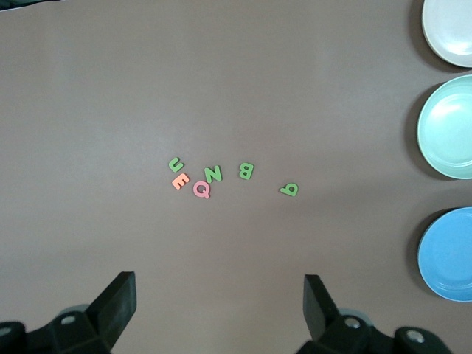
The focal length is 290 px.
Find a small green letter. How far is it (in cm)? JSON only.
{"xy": [246, 167], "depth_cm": 57.9}
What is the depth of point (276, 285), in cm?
60.7
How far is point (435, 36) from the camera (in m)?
0.548
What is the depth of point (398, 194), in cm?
58.5
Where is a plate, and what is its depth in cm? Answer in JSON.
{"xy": [445, 251], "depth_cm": 58.7}
